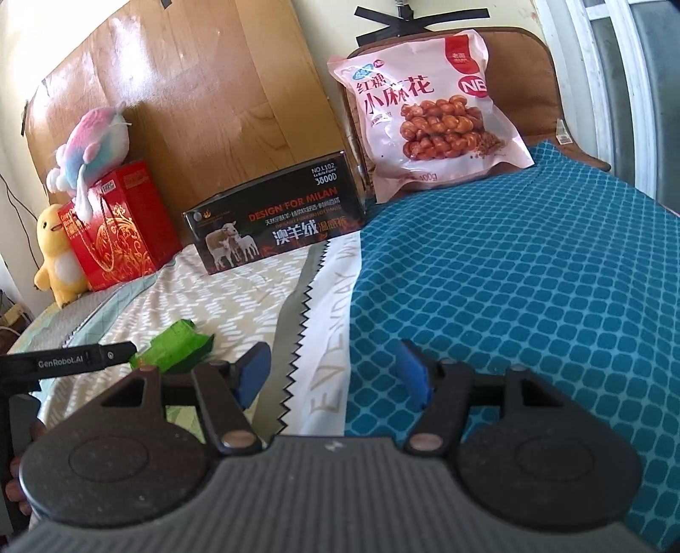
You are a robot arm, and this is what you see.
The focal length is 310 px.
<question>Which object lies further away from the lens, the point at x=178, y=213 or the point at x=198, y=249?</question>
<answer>the point at x=178, y=213</answer>
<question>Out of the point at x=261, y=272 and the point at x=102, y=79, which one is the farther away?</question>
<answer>the point at x=102, y=79</answer>
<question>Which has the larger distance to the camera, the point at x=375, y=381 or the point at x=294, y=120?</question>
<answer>the point at x=294, y=120</answer>
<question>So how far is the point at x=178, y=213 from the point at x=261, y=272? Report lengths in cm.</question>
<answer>~34.5 cm</answer>
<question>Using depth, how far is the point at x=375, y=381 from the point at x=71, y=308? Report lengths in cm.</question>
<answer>~62.3 cm</answer>
